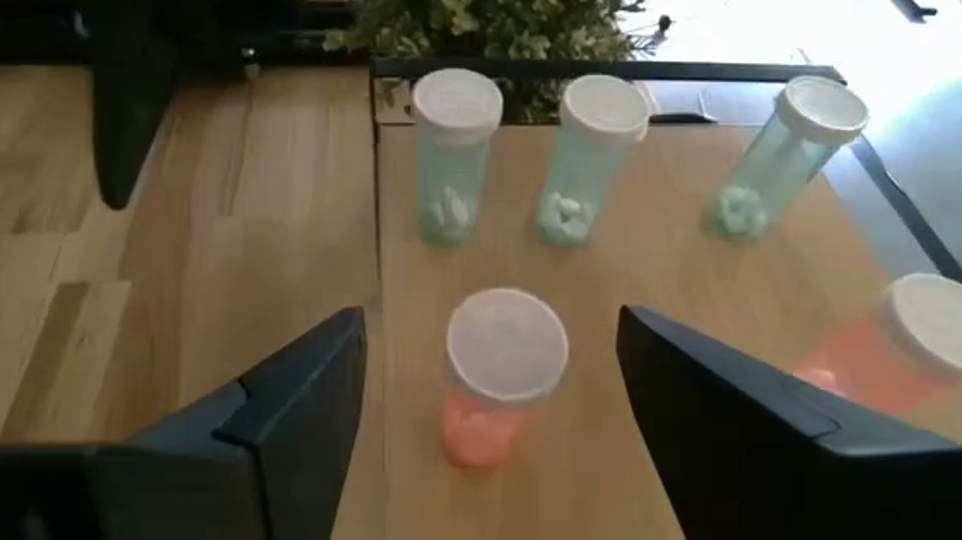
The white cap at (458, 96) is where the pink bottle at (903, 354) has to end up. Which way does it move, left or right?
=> left
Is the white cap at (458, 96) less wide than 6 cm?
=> Yes.
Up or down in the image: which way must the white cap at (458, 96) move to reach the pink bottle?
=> down
